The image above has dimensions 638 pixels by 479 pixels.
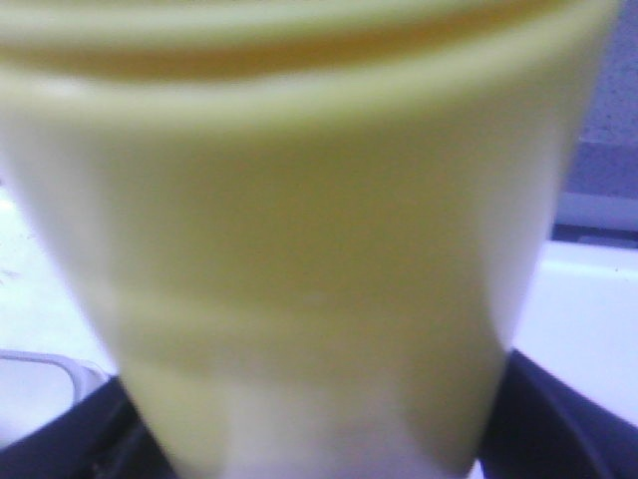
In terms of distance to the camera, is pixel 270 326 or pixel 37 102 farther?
pixel 37 102

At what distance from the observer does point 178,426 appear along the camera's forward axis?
0.08 metres

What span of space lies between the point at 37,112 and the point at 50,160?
0.02 metres

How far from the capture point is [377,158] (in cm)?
8.7

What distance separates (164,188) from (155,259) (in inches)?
0.47

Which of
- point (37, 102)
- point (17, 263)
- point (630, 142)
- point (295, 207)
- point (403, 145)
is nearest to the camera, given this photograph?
point (295, 207)

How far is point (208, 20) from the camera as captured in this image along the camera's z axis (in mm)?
127

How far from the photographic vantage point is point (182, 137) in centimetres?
8.6

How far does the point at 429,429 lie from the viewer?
8.6 centimetres

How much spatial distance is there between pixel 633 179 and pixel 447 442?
0.796 ft

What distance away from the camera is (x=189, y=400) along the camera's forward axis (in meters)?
0.08

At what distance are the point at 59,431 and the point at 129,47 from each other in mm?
91

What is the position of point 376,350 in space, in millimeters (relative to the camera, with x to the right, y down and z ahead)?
(10, 19, 78)

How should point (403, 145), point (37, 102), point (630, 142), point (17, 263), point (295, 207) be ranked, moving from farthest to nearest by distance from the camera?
point (17, 263), point (630, 142), point (37, 102), point (403, 145), point (295, 207)

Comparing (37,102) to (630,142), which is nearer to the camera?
(37,102)

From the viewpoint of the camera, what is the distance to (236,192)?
7.7cm

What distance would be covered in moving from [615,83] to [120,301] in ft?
1.00

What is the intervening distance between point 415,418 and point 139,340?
0.163 ft

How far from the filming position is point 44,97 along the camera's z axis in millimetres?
123

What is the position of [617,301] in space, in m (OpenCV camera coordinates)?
(0.187, 0.045, 0.306)

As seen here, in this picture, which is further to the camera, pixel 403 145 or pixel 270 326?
pixel 403 145

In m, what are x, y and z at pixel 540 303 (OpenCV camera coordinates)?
(0.139, 0.047, 0.305)

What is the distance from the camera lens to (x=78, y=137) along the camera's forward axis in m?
0.10
